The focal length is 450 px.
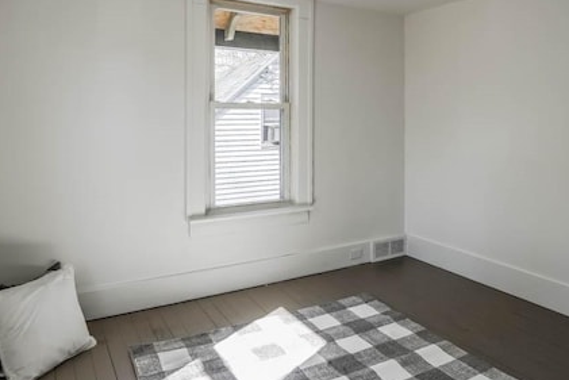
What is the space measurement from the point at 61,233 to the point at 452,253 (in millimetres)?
3125

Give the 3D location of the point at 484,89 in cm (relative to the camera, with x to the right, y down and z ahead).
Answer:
(166, -83, 360)

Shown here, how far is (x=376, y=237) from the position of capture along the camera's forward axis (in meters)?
4.42

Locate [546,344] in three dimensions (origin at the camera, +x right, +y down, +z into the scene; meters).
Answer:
(1.63, 0.95, 2.76)

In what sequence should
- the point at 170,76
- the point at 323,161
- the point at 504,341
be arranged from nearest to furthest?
the point at 504,341 < the point at 170,76 < the point at 323,161

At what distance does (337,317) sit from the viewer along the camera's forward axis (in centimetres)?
323

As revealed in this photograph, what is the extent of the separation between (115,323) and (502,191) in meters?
3.04

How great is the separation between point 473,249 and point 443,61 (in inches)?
66.4

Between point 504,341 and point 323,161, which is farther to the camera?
point 323,161

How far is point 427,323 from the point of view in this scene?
3.10 metres

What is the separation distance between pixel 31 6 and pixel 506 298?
3.92 m

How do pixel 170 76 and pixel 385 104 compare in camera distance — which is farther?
pixel 385 104

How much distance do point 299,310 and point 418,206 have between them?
1.74 metres

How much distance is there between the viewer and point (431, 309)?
3332 mm

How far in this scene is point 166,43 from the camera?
3.31 m

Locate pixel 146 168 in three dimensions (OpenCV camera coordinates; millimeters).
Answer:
(-982, -163, 3362)

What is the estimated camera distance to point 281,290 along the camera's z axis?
376 centimetres

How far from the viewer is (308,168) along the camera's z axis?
3980 mm

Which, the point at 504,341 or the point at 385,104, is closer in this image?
the point at 504,341

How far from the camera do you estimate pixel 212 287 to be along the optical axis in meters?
3.67

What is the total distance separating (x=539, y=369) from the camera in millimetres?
2486

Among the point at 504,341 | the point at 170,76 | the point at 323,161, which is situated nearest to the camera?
the point at 504,341

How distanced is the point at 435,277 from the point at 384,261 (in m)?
0.58
